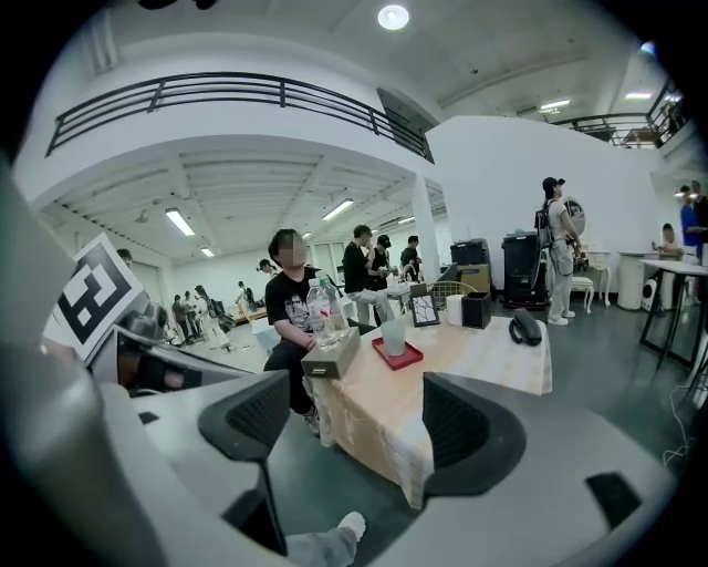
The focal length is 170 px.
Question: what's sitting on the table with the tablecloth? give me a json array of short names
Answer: ["plastic bottles", "grey box", "cup", "red tray", "picture frame", "black container", "white container", "black handheld object"]

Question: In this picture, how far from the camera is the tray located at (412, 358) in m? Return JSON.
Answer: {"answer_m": 0.46}

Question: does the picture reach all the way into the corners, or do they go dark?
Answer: the corners go dark

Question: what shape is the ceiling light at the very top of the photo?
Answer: round

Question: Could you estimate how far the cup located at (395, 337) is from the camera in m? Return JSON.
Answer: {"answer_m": 0.49}

